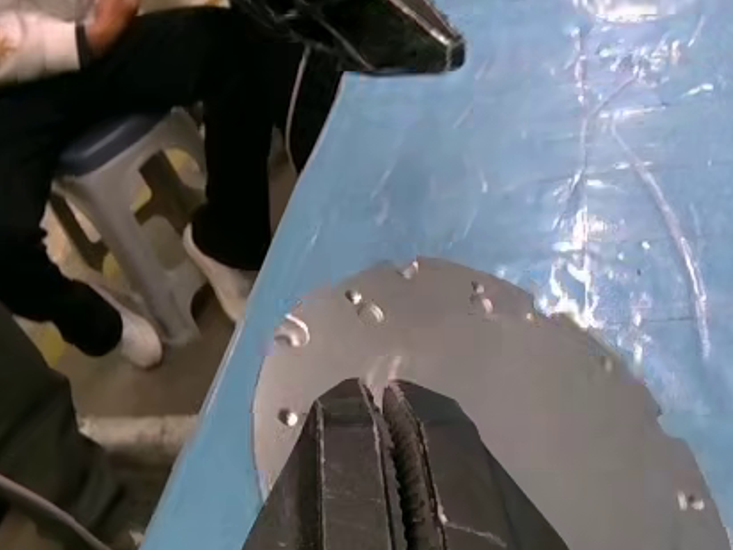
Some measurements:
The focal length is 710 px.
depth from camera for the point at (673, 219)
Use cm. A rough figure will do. 26
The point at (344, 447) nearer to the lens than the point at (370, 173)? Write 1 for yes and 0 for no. 1
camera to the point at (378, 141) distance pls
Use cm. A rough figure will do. 34
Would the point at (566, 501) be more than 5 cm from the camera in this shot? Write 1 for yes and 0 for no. 1
